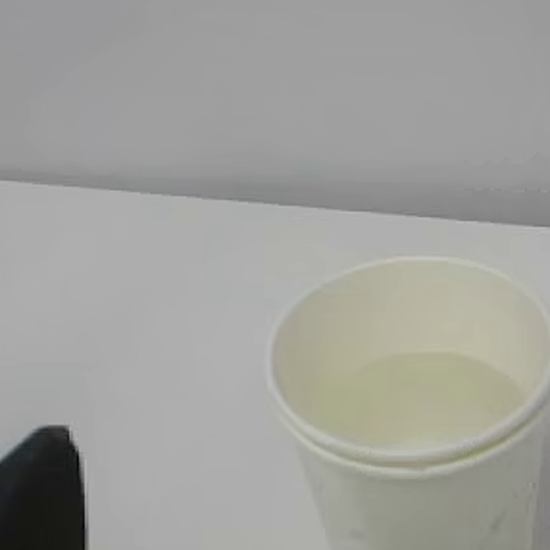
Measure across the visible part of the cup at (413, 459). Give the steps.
True size ≈ 6.0 cm
Endpoints: (314, 497), (546, 410)
Apparent size = √((546 - 314)² + (497 - 410)²) = 248 px
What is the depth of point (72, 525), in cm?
11.5
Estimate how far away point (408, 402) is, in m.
0.265
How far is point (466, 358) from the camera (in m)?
0.268
